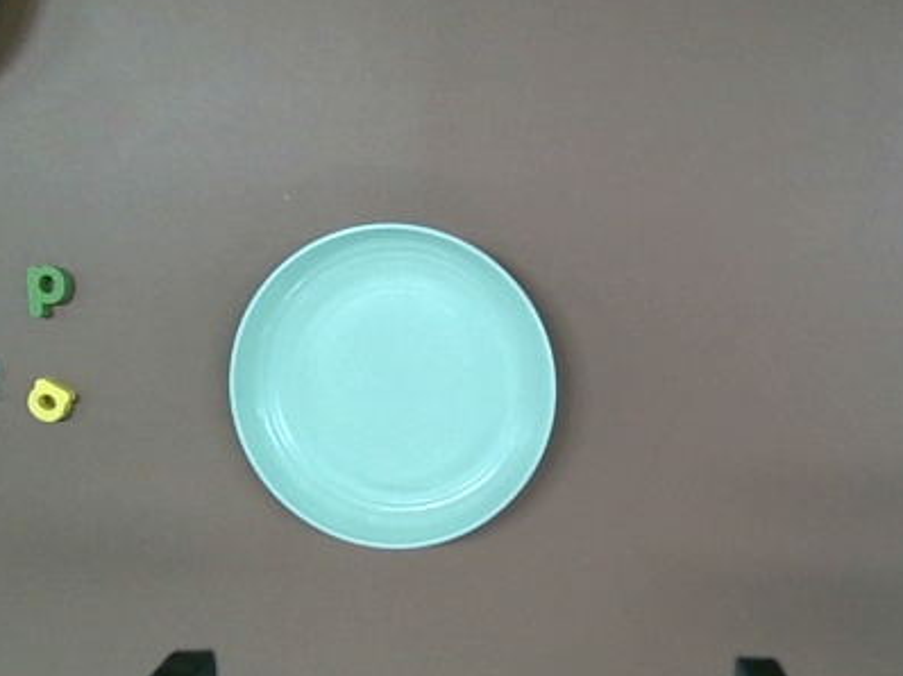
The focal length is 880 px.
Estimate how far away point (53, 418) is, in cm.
56.1
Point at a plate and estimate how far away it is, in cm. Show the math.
Location: (391, 377)
Edge pixels: (230, 386), (554, 386)
Size in the image = 554 - 230 = 324 px
Physical size ≈ 19.8 cm
Distance = focal length × physical size / size in the image = 880 × 19.8 / 324 = 53.8 cm
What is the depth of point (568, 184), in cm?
53.8
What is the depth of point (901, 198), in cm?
53.2
